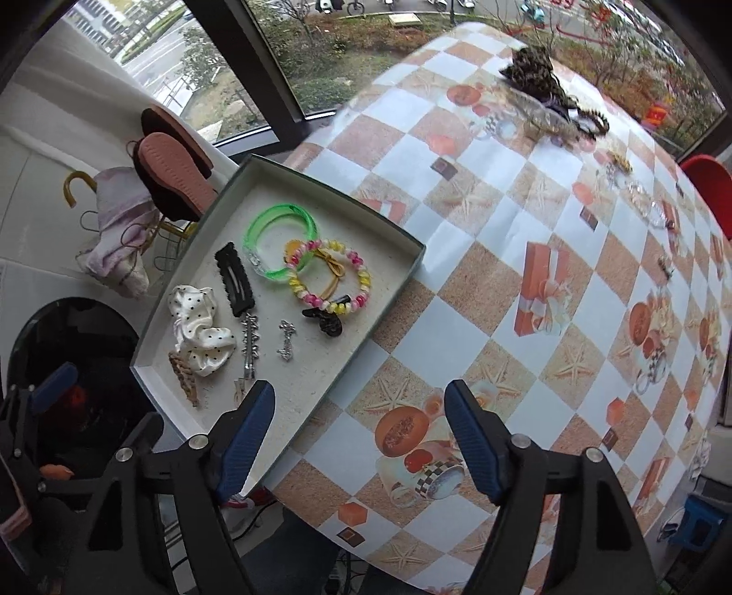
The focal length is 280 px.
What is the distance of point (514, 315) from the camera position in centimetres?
23.0

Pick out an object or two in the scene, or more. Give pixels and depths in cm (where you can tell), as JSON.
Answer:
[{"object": "red chair", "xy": [707, 183]}, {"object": "green bangle", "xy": [279, 240]}, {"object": "checkered table", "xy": [549, 284], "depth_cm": 22.6}, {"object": "shallow grey tray", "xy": [394, 293]}, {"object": "polka-dot scrunchie", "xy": [199, 330], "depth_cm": 23.3}]

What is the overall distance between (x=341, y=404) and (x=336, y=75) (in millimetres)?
1683

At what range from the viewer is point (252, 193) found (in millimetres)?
282

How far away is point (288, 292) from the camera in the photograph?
258 mm

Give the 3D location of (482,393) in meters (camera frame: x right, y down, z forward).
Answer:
(0.111, 0.073, 0.227)

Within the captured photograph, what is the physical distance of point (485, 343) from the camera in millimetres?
232

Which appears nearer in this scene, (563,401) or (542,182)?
(563,401)

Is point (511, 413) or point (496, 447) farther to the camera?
point (511, 413)

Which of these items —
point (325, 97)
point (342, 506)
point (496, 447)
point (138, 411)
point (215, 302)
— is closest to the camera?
point (496, 447)

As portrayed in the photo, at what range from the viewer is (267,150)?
0.770 m

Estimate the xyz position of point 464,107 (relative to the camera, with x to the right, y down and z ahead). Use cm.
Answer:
(12.8, -24.9, 25.7)

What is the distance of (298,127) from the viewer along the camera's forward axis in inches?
26.91

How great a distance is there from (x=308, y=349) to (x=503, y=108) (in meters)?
0.370

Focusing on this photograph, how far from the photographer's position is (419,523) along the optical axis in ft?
0.716

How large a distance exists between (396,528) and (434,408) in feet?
0.451

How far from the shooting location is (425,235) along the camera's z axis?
0.250 metres

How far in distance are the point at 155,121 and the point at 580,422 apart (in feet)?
2.669
